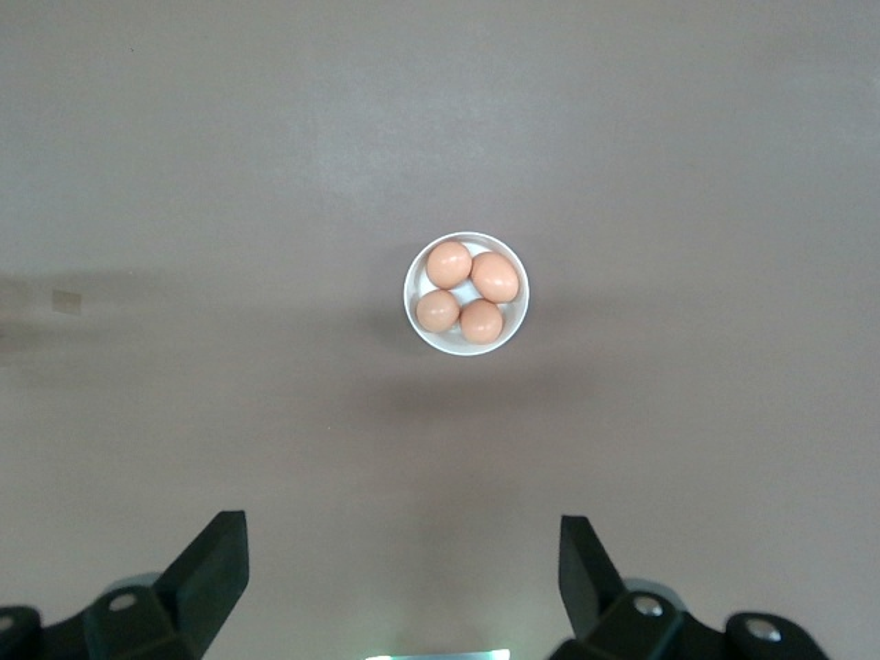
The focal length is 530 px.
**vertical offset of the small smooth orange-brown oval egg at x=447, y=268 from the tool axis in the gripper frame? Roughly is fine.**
Roughly 0.08 m up.

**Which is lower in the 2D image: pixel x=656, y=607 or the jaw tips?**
In the 2D image, pixel x=656, y=607 appears lower than the jaw tips.

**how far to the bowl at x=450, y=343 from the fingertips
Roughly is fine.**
roughly 0.36 m

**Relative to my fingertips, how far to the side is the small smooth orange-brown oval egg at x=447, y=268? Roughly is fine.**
I'd say 0.02 m to the right.

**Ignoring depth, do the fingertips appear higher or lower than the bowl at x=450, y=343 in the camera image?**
The fingertips are lower in the camera image.

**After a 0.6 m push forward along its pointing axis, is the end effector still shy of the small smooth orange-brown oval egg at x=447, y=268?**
nope

